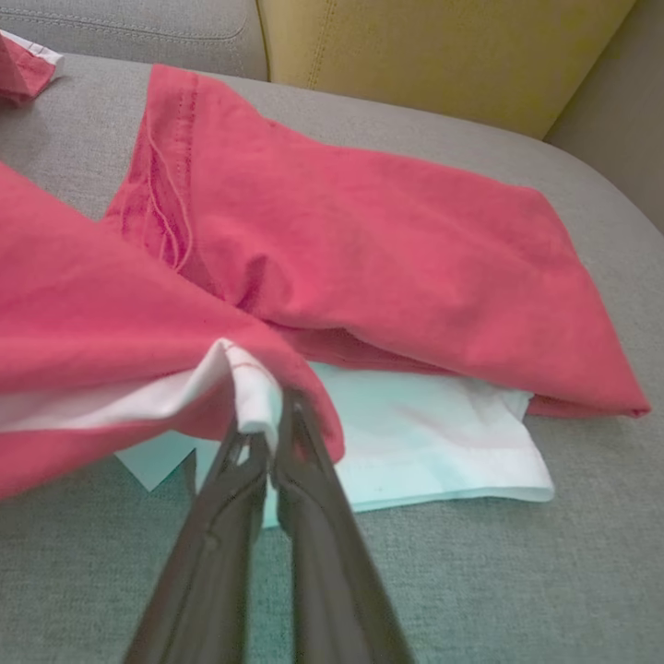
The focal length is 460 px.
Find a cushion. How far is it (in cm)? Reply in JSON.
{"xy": [441, 55], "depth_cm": 42.7}
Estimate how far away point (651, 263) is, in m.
0.295
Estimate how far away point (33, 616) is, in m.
0.121
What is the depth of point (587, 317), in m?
0.191
